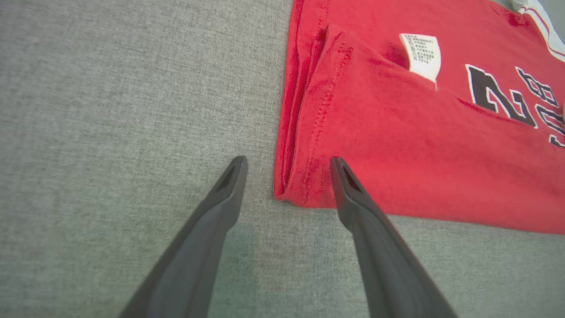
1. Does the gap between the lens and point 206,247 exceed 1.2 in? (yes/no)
yes
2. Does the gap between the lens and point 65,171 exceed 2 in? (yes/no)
yes
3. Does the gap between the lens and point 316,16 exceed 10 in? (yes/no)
no
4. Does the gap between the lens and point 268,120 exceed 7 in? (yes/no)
no
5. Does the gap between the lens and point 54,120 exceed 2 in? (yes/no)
yes
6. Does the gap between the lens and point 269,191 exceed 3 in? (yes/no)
yes
